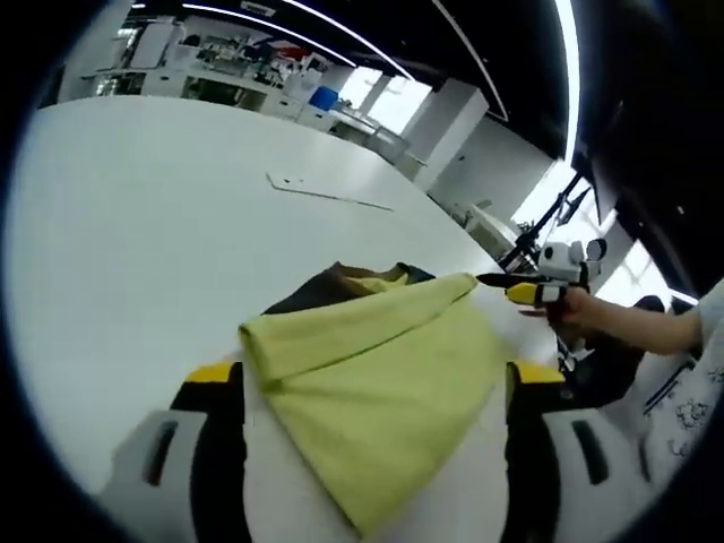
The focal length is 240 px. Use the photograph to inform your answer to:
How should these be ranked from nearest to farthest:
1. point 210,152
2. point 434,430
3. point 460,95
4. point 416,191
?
1. point 434,430
2. point 210,152
3. point 416,191
4. point 460,95

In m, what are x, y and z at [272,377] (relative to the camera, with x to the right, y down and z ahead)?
(-0.065, 0.072, 0.132)

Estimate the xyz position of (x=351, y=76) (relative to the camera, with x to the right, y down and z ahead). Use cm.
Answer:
(-68.0, -597.5, 575.2)

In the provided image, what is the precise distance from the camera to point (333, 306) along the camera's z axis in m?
0.199

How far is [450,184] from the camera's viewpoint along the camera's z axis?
199.03 inches

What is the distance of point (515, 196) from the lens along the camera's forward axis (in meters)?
4.222

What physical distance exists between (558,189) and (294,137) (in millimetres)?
5170

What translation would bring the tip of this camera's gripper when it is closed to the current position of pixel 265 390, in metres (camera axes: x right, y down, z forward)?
(-0.067, 0.031, 0.004)

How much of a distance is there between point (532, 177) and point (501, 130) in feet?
4.232

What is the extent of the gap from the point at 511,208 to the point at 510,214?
0.413 ft

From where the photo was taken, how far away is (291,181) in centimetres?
38.0

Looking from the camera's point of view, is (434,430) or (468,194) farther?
(468,194)

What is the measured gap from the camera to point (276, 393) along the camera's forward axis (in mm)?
130

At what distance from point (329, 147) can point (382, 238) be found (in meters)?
0.512

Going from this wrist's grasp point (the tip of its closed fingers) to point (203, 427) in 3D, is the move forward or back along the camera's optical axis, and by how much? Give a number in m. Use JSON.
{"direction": "back", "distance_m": 0.076}

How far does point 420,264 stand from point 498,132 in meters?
5.586

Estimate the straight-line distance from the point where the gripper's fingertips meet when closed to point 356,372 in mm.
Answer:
66

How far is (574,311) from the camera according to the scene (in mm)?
299

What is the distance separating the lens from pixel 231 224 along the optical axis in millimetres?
227

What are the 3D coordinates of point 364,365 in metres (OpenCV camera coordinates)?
(-0.007, 0.084, 0.188)

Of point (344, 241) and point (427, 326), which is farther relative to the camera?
point (344, 241)

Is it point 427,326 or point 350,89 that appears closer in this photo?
point 427,326

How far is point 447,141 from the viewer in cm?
399.8

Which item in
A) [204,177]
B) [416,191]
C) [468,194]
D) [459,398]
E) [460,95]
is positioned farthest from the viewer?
[468,194]

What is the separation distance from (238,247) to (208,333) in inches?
4.02

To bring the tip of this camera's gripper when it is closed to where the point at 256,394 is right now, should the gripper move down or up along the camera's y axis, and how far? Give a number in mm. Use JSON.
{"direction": "down", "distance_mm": 33}

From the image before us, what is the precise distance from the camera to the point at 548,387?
67 mm
